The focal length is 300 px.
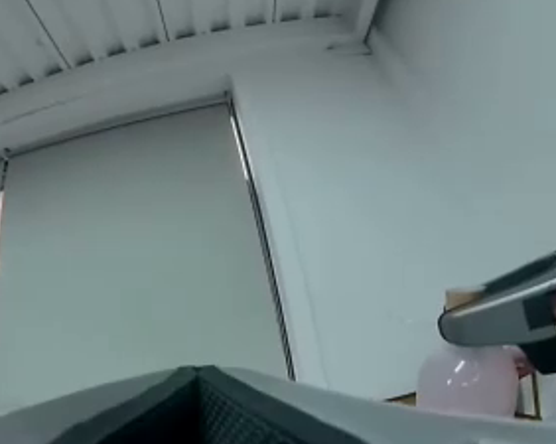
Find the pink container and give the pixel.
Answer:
(476, 383)

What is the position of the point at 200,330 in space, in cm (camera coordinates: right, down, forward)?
(-38.8, 57.6, 147.0)

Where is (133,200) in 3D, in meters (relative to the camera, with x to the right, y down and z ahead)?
(-0.875, -0.137, 1.659)

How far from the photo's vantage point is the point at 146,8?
1466mm

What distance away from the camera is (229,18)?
1756 mm

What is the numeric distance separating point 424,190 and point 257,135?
0.994 m

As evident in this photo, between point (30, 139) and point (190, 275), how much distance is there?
162.7 cm

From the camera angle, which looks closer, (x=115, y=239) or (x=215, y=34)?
(x=115, y=239)

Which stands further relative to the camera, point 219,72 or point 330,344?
point 219,72

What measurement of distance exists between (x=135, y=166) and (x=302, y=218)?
110.5cm

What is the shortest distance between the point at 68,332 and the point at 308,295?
1.331 meters

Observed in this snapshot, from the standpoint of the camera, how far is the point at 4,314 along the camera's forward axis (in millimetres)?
1275

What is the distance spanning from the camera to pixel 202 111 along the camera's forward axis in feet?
6.393

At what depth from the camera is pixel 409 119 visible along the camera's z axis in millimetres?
1869

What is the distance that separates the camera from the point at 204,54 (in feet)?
5.692

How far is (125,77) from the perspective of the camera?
1624 mm

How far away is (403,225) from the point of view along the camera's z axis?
1.594 metres
